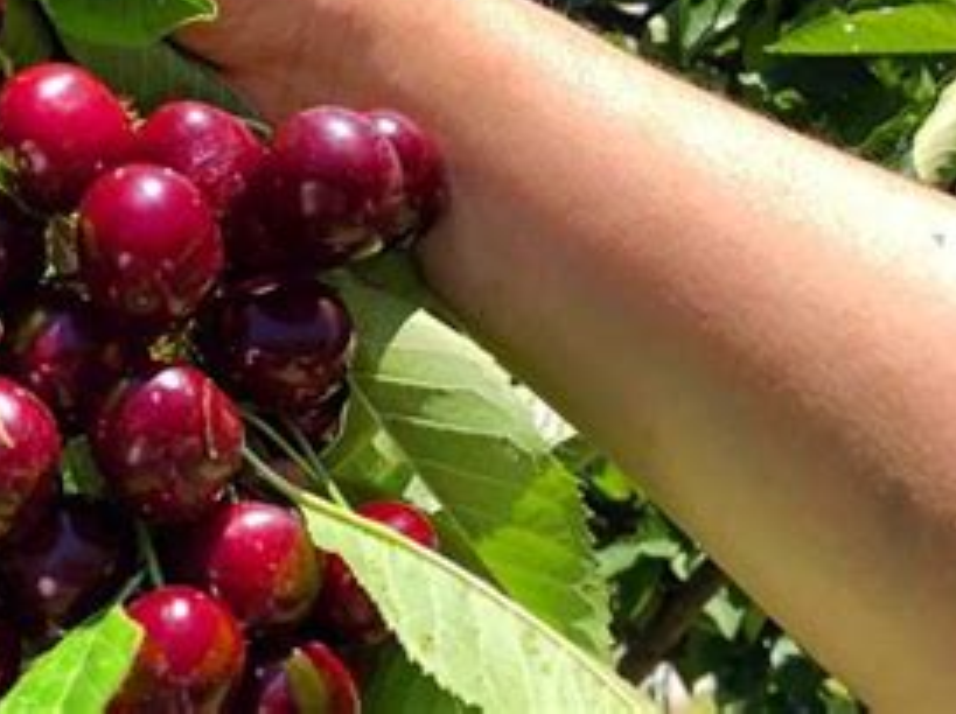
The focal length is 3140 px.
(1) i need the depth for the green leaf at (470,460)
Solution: 0.518 m
